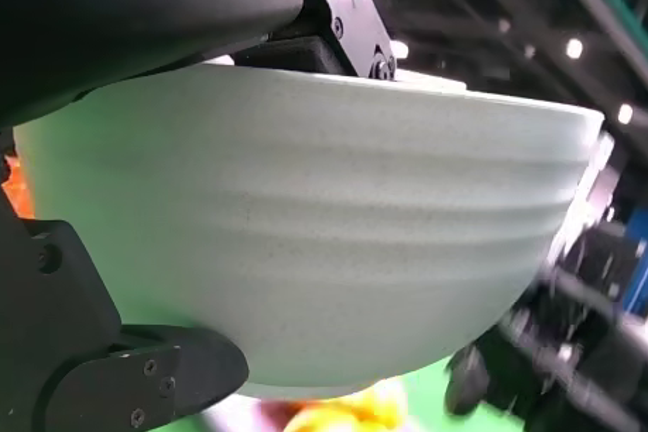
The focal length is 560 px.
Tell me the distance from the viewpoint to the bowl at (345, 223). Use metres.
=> 0.093 m
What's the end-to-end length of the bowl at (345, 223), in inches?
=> 4.2 in
